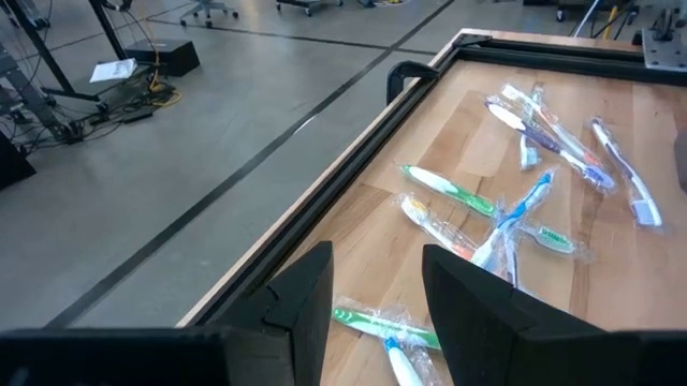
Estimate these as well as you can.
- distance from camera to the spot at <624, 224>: 32.1 cm
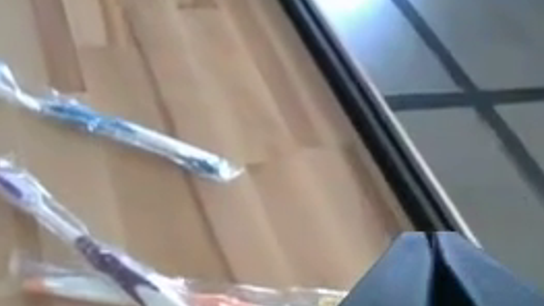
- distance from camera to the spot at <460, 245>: 9.8 cm
